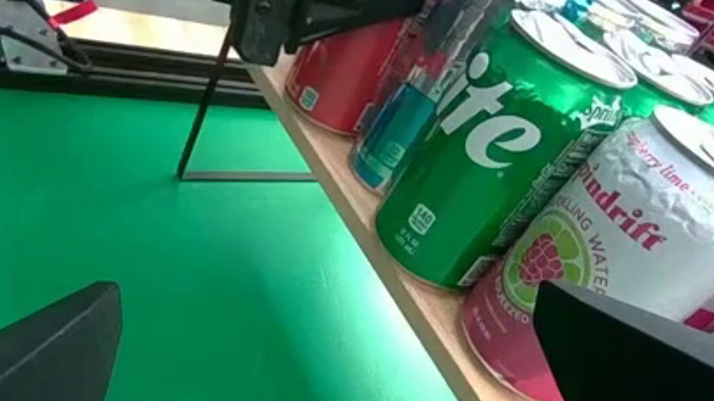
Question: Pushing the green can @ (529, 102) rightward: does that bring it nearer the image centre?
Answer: no

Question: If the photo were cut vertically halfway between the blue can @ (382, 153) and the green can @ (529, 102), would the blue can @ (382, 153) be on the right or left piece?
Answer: left

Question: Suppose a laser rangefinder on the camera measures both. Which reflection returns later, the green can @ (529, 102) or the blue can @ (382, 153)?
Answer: the blue can

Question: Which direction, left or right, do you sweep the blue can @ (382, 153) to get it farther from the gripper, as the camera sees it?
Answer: right

